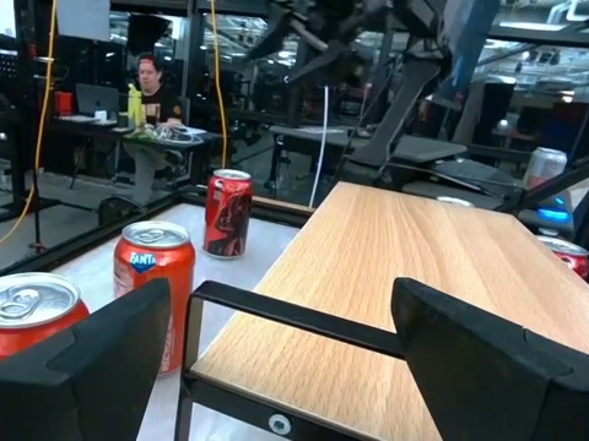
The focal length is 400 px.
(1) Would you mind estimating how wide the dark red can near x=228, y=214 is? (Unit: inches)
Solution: ~2.5 in
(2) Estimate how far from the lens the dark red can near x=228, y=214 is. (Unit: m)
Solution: ~0.558 m
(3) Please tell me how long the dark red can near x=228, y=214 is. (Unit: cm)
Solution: ~12.5 cm
